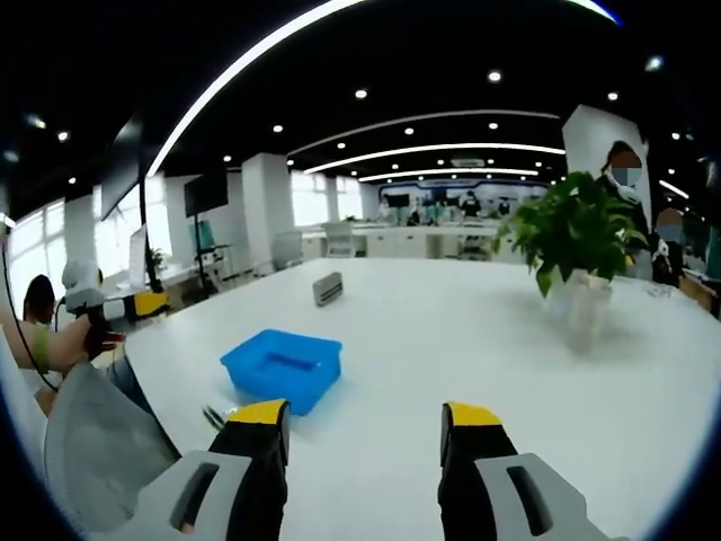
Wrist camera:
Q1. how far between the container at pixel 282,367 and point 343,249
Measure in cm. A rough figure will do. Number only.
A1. 296

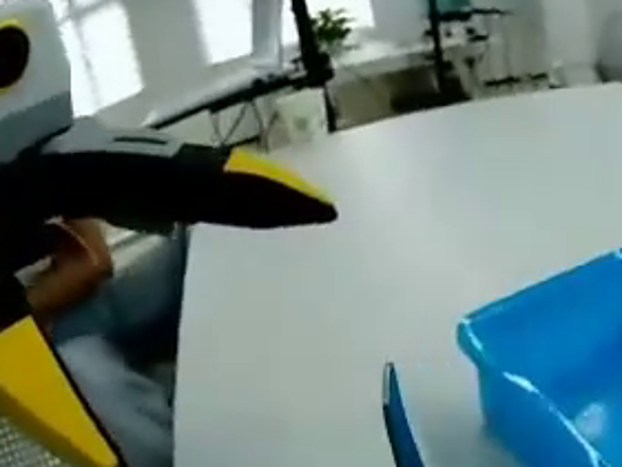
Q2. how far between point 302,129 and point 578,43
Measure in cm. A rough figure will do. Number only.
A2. 381

